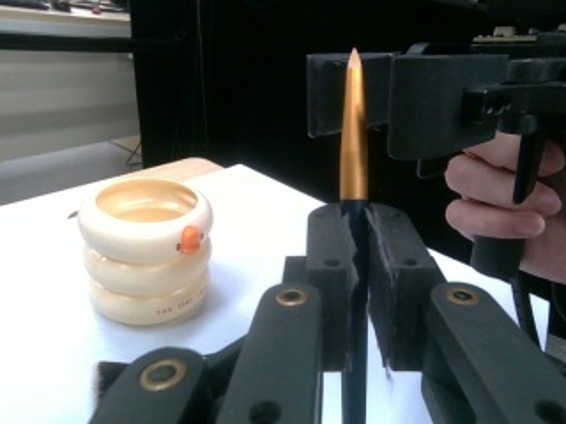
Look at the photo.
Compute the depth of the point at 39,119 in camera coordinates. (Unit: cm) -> 150.0 cm
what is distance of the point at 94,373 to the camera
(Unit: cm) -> 29.3 cm
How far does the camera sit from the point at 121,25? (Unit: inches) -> 59.7 in
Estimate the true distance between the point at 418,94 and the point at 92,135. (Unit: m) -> 1.835 m
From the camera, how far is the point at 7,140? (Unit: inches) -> 57.0 in
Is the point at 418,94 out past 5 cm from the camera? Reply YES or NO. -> YES
